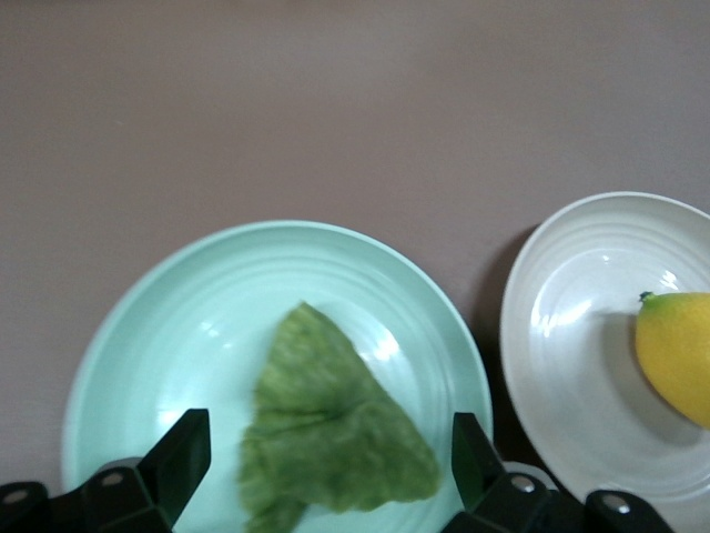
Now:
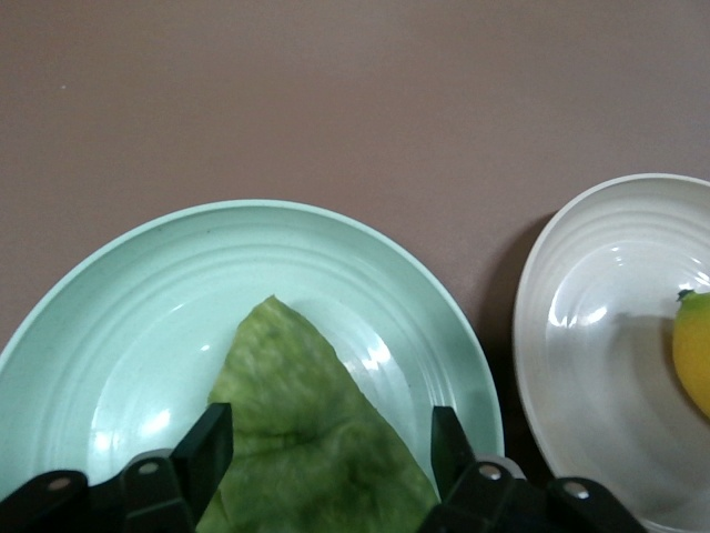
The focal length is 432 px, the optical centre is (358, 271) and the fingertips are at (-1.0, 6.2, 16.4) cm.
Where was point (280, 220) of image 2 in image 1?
[306, 237]
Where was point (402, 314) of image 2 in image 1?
[408, 314]
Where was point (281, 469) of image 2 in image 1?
[313, 439]
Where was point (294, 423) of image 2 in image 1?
[322, 403]
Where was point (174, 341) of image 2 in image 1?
[222, 337]
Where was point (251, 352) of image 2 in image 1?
[288, 347]
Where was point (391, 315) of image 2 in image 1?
[398, 315]
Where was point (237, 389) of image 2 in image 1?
[279, 376]
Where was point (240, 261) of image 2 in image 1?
[273, 271]
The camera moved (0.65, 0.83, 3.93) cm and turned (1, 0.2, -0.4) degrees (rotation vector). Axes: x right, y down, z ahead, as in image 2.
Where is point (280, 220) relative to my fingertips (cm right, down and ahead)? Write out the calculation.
In image 1: (306, 237)
Lens distortion: small
Without the rotation = (306, 237) rotated by (-1, -0.2, 0.4) degrees = (305, 244)
Parallax in x = 305 - 280 = 25 px
Pixels from centre = 305 - 358 = -53 px
Depth = (focal length * move right - pixels from centre * move ahead) / parallax = (432 * 0.65 - (-53) * 3.93) / 25 = (280.8 - (-208.29)) / 25 = 489.09 / 25 = 19.6 cm
Right of the camera = (x - centre x) * depth / focal length = (280 - 358) * 19.6 / 432 = -3.5 cm
Down from the camera = (y - centre y) * depth / focal length = (220 - 271) * 19.6 / 432 = -2.3 cm
Offset = (right, down, depth) - fingertips = (-3.5, -2.3, 19.6) - (-1.0, 6.2, 16.4) = (-2.5, -8.5, 3.2) cm
Between the fingers? no
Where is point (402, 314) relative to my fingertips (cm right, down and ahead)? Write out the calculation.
In image 1: (408, 314)
Lens distortion: small
Without the rotation = (408, 314) rotated by (-1, -0.2, 0.4) degrees = (406, 322)
Parallax in y = 322 - 314 = 8 px, too small to triangulate
Depth ~ 19.9 cm
Right of the camera = (x - centre x) * depth / focal length = (402 - 358) * 19.9 / 432 = 2.0 cm
Down from the camera = (y - centre y) * depth / focal length = (314 - 271) * 19.9 / 432 = 2.0 cm
Offset = (right, down, depth) - fingertips = (2.0, 2.0, 19.9) - (-1.0, 6.2, 16.4) = (3.0, -4.2, 3.5) cm
Between the fingers? no
